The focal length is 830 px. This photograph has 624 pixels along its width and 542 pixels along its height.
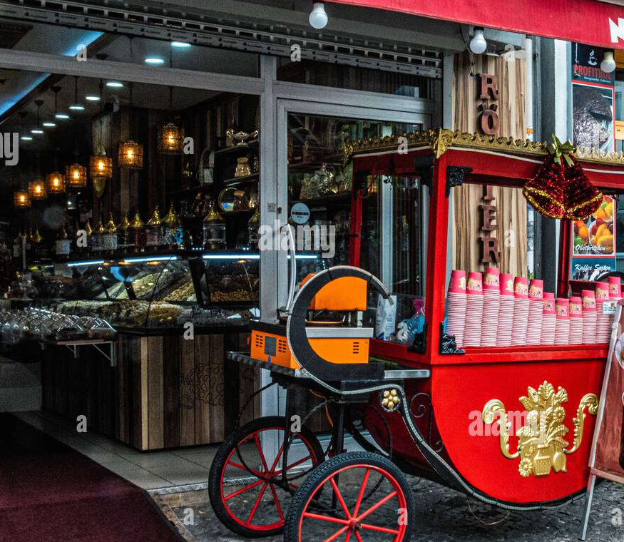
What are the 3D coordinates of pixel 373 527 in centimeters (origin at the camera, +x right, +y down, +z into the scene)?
(31, 129, 416)

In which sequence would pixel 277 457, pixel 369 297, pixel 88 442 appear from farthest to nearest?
pixel 88 442
pixel 369 297
pixel 277 457

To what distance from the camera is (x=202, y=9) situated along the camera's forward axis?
5380 mm

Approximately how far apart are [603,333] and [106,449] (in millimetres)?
3906

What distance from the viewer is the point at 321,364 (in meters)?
4.08

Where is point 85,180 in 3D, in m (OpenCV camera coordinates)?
(-2.99, -1.20, 10.85)

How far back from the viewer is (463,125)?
6.72 metres

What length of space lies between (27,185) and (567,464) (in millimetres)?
9951

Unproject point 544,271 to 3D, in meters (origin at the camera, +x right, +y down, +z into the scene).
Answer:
(2.01, 0.00, 7.20)

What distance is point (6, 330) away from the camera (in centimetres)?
803

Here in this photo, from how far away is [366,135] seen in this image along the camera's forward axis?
258 inches

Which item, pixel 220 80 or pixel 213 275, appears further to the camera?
pixel 213 275

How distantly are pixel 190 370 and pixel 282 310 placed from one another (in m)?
2.34

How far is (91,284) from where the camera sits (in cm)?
933

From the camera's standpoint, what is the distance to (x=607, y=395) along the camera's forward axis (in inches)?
192

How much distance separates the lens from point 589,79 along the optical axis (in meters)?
7.34

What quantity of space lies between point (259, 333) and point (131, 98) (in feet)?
13.6

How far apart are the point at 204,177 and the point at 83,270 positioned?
2.55 m

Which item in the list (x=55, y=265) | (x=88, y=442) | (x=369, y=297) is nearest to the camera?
(x=369, y=297)

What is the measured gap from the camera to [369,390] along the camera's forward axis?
13.6 ft

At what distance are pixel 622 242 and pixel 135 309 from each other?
4380 mm

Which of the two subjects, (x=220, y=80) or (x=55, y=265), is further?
(x=55, y=265)

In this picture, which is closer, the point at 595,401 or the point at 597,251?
the point at 595,401
